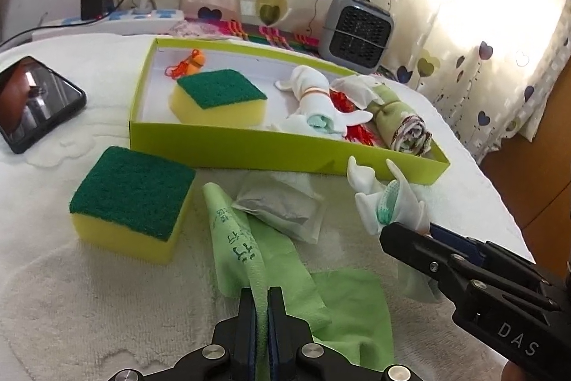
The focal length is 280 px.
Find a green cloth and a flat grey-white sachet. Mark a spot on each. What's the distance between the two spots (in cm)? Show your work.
Green cloth: pixel (331, 301), depth ≈ 14.7 cm
Flat grey-white sachet: pixel (281, 206), depth ≈ 16.6 cm
Difference in the image plane ≈ 6.0 cm
Depth difference = 16.6 - 14.7 = 1.9 cm
Distance = sqrt(difference in the image plane^2 + depth difference^2) = sqrt(6.0^2 + 1.9^2) = 6.3 cm
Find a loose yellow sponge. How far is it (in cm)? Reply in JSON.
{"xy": [132, 206], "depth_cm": 11.9}
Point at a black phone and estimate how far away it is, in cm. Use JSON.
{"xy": [33, 102], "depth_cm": 16.2}
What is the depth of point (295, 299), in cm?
13.8
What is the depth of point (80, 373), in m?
0.093
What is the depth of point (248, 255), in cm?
11.9
